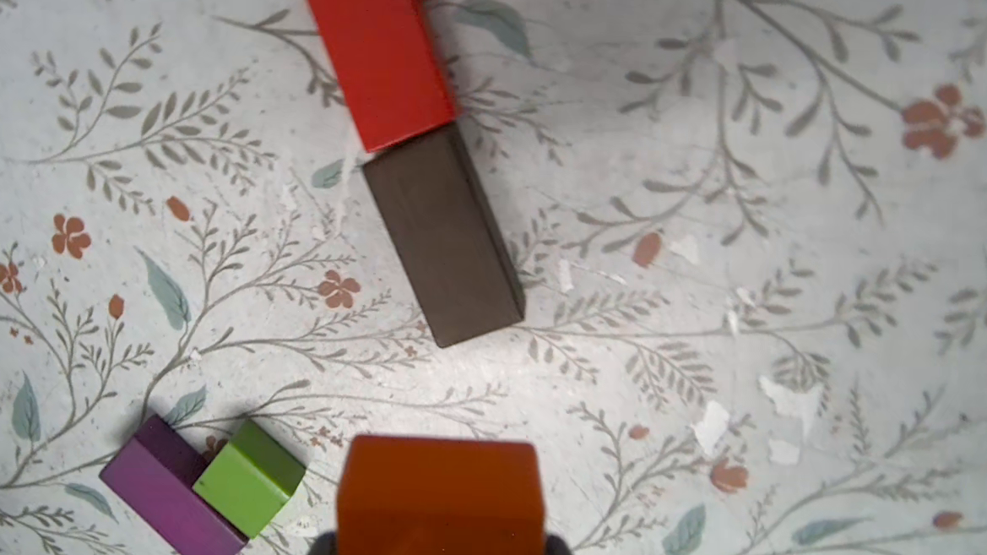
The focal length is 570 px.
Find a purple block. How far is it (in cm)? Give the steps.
Position in the image: (154, 471)
Edges: (126, 444), (239, 550)
Span in pixels = sqrt((239 - 126)^2 + (550 - 444)^2) = 155 px
Actual span: about 5.8 cm
Distance = focal length * actual span / span in pixels = 570 * 5.8 / 155 = 21.3 cm
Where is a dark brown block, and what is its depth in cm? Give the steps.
Position in the image: (424, 179)
Edges: (407, 142), (484, 333)
Span in pixels = sqrt((484 - 407)^2 + (333 - 142)^2) = 206 px
Actual span: about 5.9 cm
Distance = focal length * actual span / span in pixels = 570 * 5.9 / 206 = 16.3 cm
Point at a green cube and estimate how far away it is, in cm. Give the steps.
Position in the image: (249, 478)
Edges: (221, 514), (280, 445)
Span in pixels = sqrt((280 - 221)^2 + (514 - 445)^2) = 91 px
Actual span: about 3.3 cm
Distance = focal length * actual span / span in pixels = 570 * 3.3 / 91 = 20.7 cm
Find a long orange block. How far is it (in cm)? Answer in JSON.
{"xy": [441, 507], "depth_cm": 7.5}
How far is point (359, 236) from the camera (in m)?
0.191
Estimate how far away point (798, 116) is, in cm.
15.8
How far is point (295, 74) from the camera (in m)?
0.180
